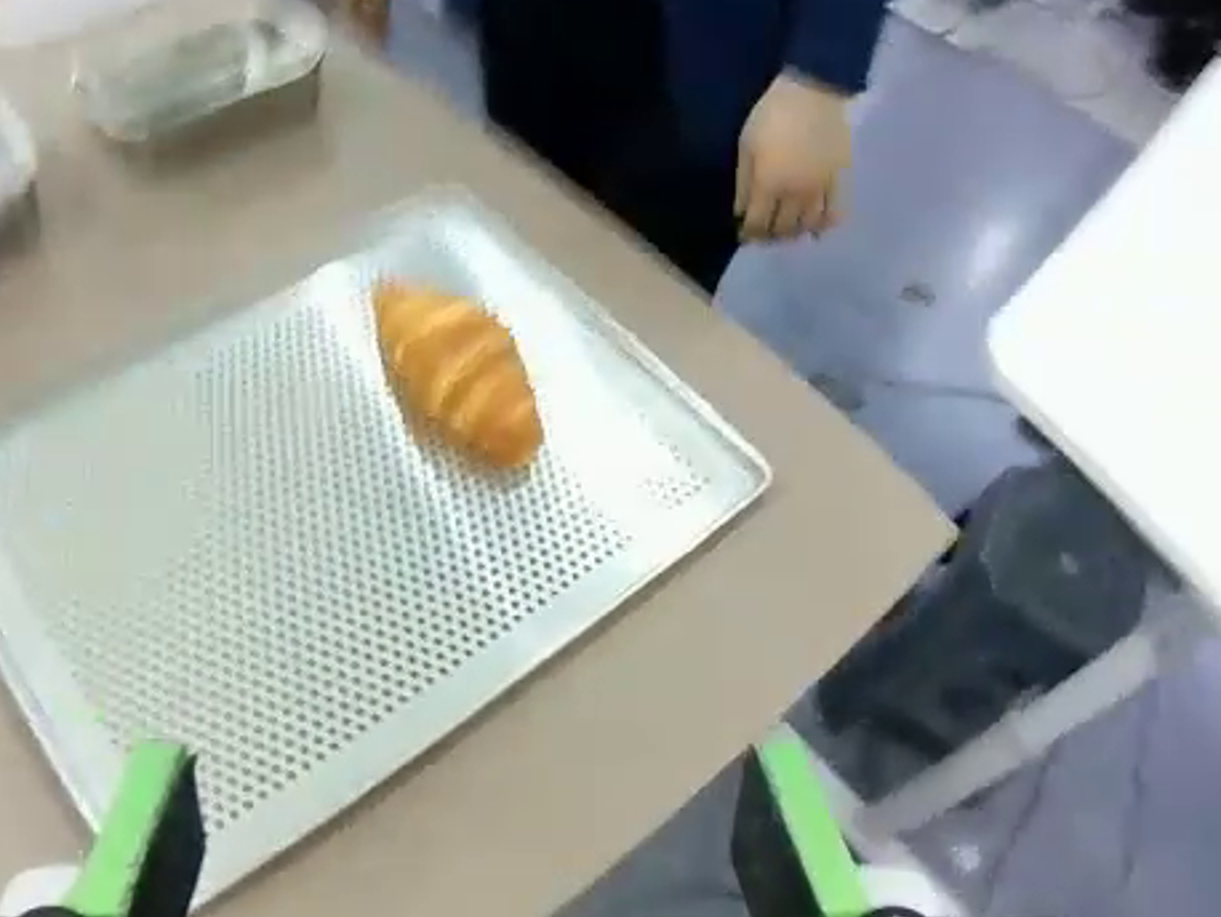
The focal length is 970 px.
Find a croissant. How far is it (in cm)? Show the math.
Location: (457, 369)
Endpoints: (422, 285), (494, 472)
Size in pixels = √((494 − 422)² + (472 − 285)²) = 200 px
Physical size ≈ 11.8 cm
Distance = focal length × physical size ÷ size in pixels = 970 × 11.8 ÷ 200 = 57.2 cm
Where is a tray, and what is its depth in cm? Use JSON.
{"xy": [281, 571], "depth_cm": 49.6}
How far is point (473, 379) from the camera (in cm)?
52.6
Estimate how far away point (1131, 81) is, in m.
2.890
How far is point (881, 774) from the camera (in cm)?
133.2
